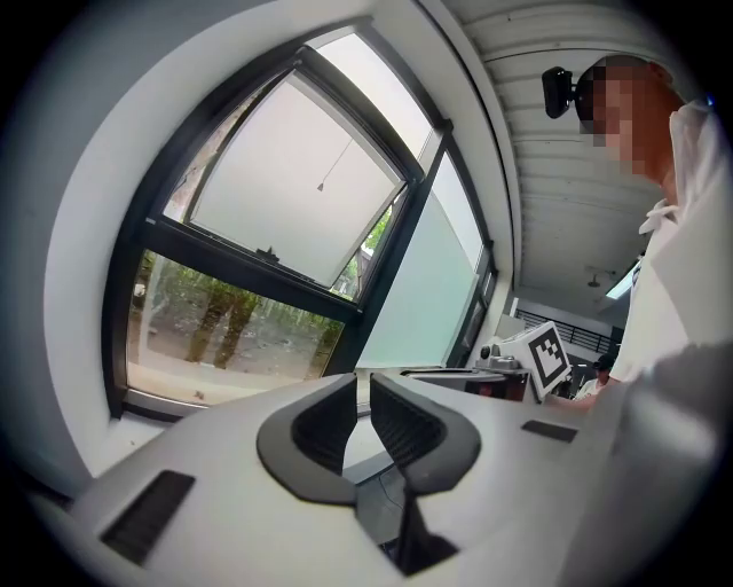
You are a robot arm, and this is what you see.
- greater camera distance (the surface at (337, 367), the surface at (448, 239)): the surface at (448, 239)
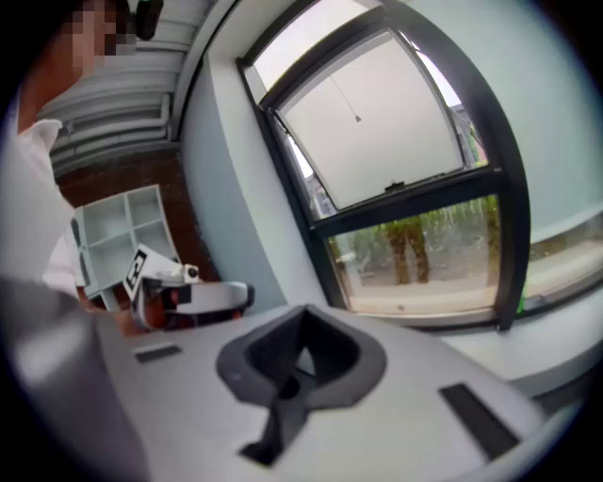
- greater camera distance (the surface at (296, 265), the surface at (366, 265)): the surface at (366, 265)
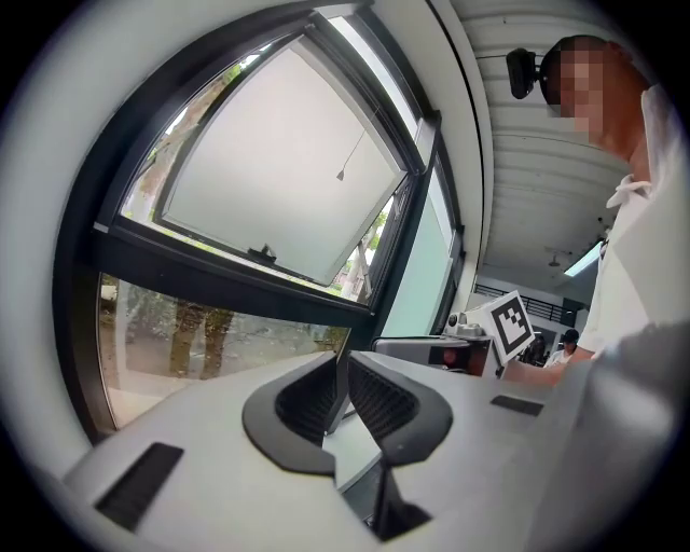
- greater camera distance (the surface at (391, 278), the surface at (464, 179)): the surface at (464, 179)
